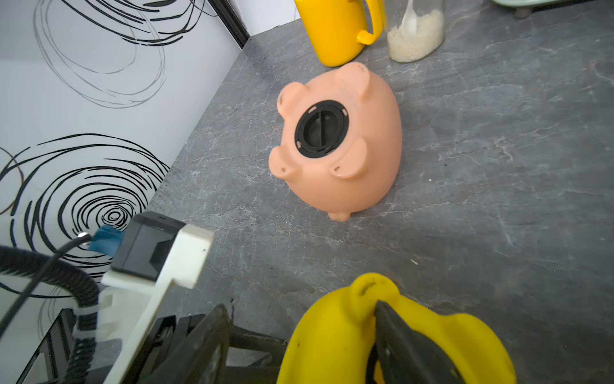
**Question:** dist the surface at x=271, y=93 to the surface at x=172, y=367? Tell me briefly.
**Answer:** 40.2 cm or so.

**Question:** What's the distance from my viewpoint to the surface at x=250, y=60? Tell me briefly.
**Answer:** Looks like 51.1 cm.

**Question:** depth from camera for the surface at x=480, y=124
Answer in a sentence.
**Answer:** It's about 19.7 cm away.

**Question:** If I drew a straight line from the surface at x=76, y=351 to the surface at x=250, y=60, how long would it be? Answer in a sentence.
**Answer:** I'd say 54.2 cm.

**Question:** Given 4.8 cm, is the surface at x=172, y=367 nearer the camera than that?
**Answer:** Nope.

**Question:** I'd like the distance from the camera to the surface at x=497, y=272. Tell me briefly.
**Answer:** Close to 14.9 cm.

